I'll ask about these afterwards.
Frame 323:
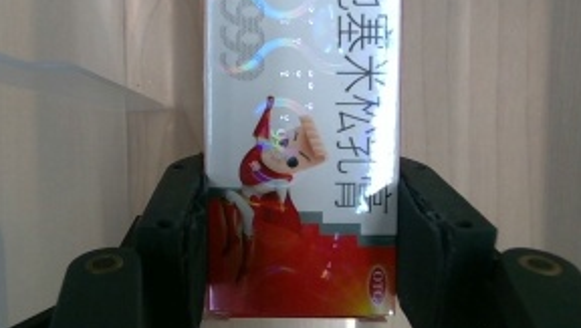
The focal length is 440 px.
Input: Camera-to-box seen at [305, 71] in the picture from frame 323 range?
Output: 9.0 centimeters.
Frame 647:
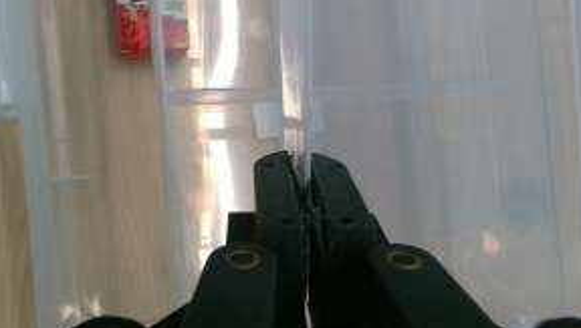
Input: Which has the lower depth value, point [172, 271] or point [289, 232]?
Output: Point [289, 232].
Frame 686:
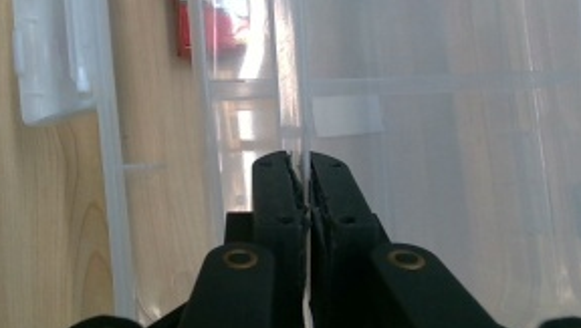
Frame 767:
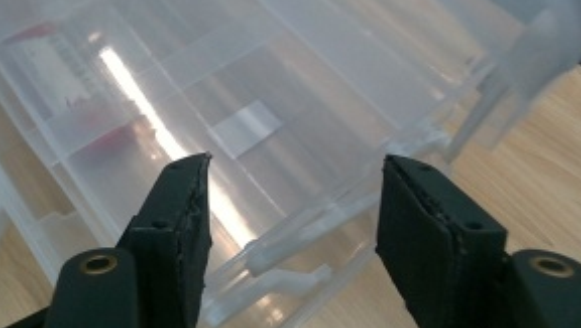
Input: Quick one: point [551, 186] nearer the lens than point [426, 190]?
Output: No.
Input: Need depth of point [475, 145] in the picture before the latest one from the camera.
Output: 23.0 centimeters.
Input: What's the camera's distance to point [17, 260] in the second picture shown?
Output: 23.7 centimeters.
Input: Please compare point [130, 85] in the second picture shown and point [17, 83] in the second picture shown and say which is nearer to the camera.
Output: Point [17, 83] in the second picture shown.
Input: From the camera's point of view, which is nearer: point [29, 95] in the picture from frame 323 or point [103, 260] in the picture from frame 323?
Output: Point [103, 260] in the picture from frame 323.
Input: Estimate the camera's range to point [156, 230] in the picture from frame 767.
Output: 7.1 centimeters.
